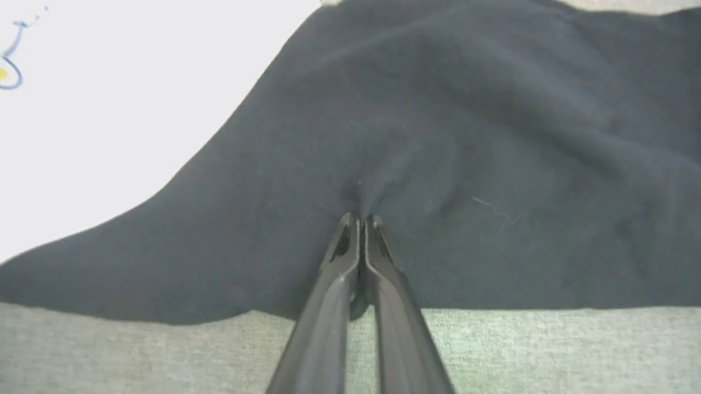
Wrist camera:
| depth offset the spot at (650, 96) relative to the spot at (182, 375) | 21mm. |
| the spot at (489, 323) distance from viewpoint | 124mm. |
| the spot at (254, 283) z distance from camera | 124mm. |
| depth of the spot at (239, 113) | 138mm. |
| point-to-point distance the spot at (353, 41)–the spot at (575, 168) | 134mm. |
